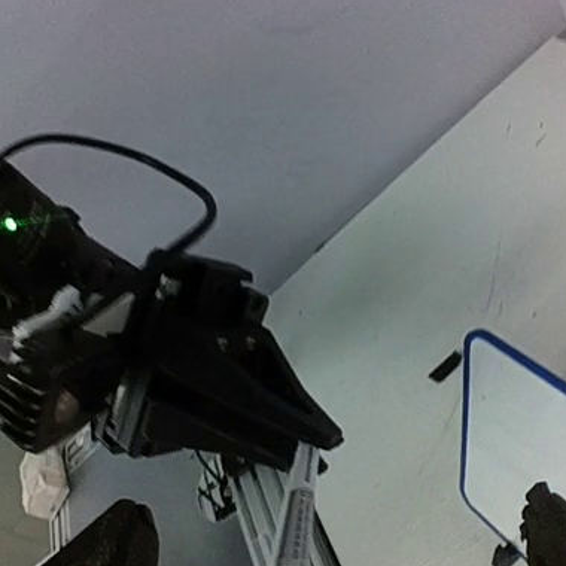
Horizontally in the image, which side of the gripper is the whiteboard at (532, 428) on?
right
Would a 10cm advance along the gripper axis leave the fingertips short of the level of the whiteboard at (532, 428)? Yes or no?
yes
